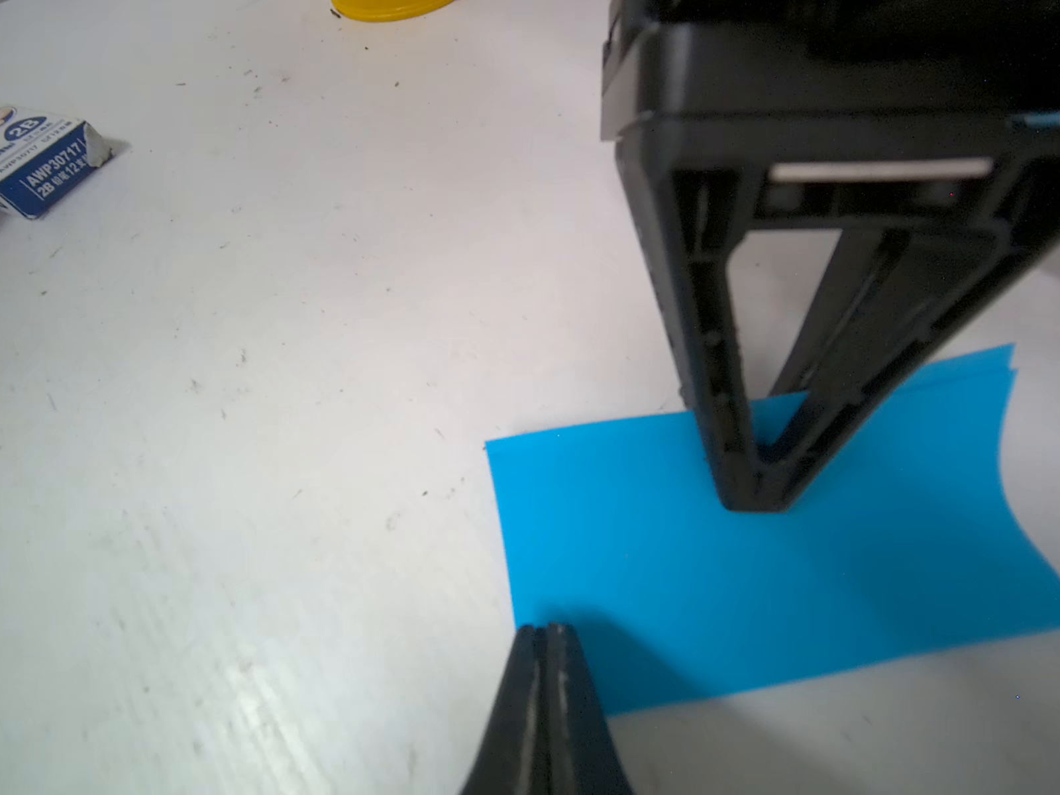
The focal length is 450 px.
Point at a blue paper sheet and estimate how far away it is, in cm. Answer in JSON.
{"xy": [711, 600], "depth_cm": 10.4}
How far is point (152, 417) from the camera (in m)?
0.14
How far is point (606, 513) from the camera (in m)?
0.11
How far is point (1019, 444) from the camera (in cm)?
11.1
